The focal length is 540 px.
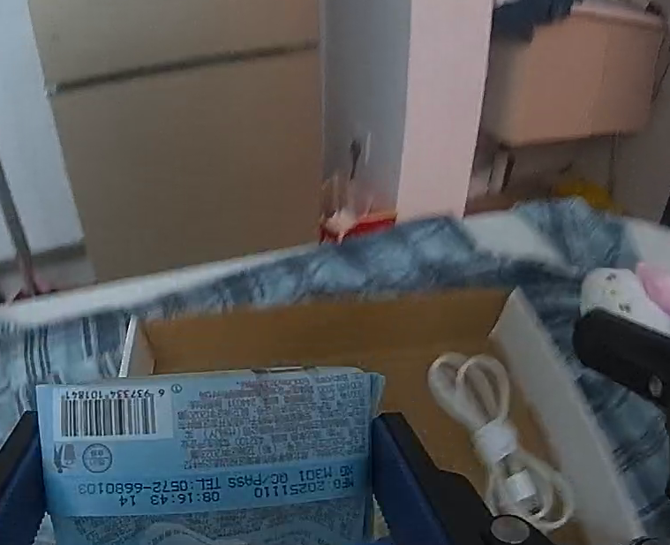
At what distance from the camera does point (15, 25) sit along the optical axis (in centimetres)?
109.0

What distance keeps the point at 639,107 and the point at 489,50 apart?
683mm

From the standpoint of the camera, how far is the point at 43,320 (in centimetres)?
33.4

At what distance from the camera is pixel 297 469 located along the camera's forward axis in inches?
4.16

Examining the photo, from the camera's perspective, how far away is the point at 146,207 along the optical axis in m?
1.019

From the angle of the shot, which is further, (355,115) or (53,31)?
(355,115)

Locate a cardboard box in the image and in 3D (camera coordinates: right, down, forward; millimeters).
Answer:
(328, 335), at (-3, 37, 325)

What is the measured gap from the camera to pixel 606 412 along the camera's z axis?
309mm

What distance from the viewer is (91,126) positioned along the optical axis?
88.0 cm

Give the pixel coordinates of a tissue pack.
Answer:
(205, 459)

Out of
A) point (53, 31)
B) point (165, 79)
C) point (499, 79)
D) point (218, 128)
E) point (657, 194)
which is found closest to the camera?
point (53, 31)

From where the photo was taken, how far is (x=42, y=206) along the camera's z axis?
1404 mm

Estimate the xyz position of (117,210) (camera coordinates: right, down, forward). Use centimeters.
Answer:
(-42.1, -12.3, 99.7)

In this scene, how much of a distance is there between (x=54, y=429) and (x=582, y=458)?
0.854 feet

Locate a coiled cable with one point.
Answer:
(506, 440)

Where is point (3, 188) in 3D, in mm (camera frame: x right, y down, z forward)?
(-722, -192, 1027)

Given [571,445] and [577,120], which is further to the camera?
[577,120]

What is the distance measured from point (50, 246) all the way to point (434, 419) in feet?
4.939

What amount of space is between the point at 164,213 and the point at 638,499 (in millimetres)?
974

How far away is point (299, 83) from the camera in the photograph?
3.281 ft
